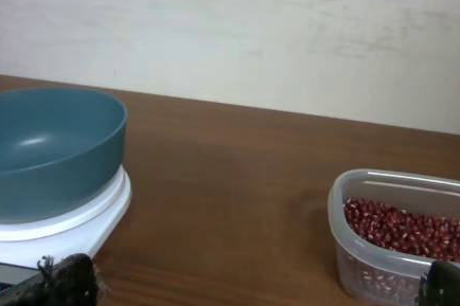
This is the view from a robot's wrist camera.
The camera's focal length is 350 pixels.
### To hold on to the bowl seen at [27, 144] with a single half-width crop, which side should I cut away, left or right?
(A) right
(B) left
A

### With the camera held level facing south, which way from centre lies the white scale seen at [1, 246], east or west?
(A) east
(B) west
A

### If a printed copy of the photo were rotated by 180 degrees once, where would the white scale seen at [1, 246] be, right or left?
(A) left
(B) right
B

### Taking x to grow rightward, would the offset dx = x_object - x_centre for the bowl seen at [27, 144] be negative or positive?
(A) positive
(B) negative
B

